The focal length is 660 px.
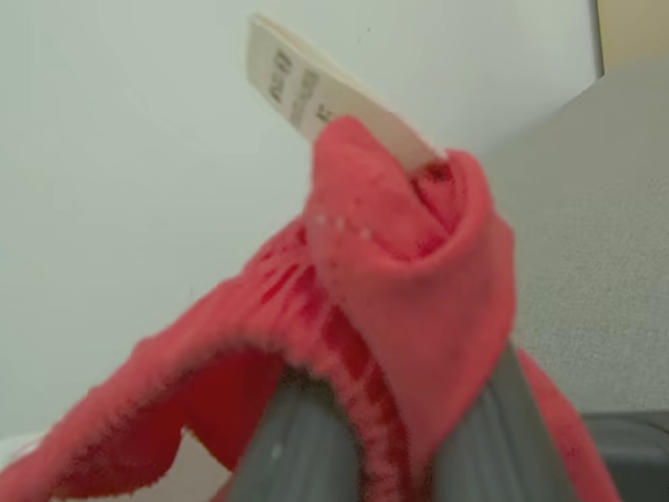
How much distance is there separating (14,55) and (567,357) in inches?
18.84

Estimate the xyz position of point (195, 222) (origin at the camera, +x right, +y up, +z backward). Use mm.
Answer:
(-138, 29, -677)

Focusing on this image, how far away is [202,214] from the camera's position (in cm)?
68.4

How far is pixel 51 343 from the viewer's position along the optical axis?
0.570 m

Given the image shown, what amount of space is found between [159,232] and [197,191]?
6.0 cm

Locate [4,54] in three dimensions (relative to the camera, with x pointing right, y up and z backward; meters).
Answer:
(-0.257, 0.154, -0.518)

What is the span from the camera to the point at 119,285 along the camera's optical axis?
24.22 inches

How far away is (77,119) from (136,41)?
8.7 cm

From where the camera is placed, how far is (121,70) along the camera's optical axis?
59.7 cm

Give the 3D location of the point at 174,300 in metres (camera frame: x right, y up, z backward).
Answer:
(-0.155, -0.048, -0.663)

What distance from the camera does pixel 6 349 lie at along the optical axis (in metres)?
0.542

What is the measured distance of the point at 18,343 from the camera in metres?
0.549

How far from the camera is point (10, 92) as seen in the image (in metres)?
0.526

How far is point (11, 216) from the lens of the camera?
535 millimetres

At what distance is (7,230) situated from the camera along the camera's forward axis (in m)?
0.534
